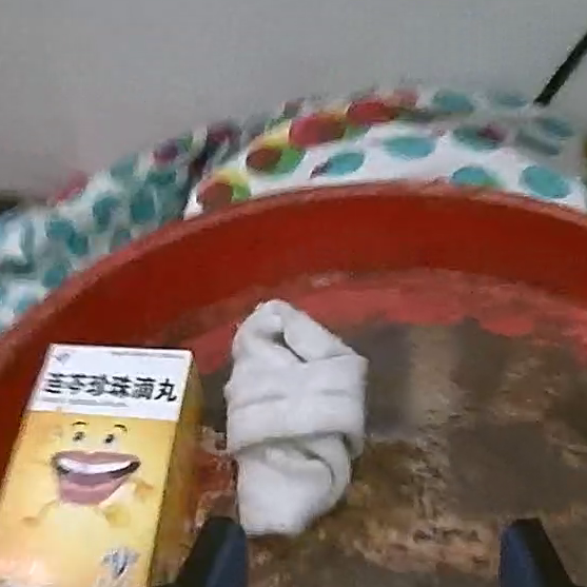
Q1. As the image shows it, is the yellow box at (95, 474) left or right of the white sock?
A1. left

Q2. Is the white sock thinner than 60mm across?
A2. yes

